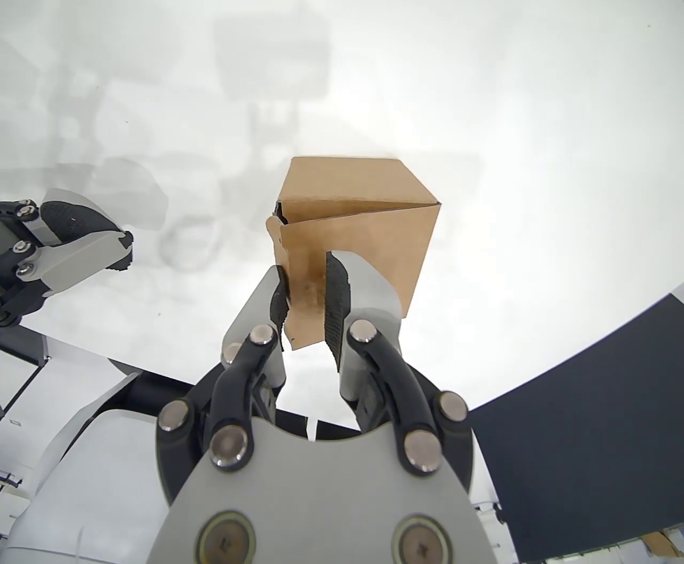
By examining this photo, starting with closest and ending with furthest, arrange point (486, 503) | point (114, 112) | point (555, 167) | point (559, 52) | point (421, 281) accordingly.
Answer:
point (559, 52) < point (114, 112) < point (555, 167) < point (421, 281) < point (486, 503)

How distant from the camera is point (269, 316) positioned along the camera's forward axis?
0.097m

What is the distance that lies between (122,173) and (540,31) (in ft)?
1.023

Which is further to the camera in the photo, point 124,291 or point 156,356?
point 156,356

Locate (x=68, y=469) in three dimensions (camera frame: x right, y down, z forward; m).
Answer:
(-0.359, 0.266, 0.316)

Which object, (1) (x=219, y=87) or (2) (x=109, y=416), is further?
(2) (x=109, y=416)

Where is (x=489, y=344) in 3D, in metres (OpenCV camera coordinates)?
(0.210, 0.091, 0.329)

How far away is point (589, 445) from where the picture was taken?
2.046 ft

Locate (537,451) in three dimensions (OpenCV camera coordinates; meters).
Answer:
(0.644, 0.544, 0.732)

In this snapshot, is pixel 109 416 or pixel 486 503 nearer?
pixel 109 416

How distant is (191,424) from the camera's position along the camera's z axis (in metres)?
0.066

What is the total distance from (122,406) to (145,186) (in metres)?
0.618

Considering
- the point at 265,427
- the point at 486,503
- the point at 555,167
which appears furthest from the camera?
the point at 486,503

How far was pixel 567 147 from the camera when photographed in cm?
18.0

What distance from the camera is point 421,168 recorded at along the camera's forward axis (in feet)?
0.638

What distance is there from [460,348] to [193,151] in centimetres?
36.5

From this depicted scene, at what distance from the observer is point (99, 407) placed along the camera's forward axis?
17.88 inches

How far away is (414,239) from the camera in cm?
13.3

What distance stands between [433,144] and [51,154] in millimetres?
294

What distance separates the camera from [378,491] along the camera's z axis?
52mm

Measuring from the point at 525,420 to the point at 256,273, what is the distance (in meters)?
1.023

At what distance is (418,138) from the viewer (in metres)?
0.181

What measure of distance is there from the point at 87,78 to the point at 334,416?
52.0 cm
